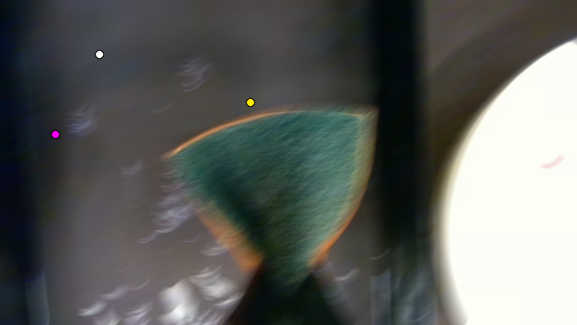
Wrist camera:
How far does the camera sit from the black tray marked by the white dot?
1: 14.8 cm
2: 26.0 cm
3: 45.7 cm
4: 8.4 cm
1
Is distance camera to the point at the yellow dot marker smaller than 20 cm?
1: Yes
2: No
1
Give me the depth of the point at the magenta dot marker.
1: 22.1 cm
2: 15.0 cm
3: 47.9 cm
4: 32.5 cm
2
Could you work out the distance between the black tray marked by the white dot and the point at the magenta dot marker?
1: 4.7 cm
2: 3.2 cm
1
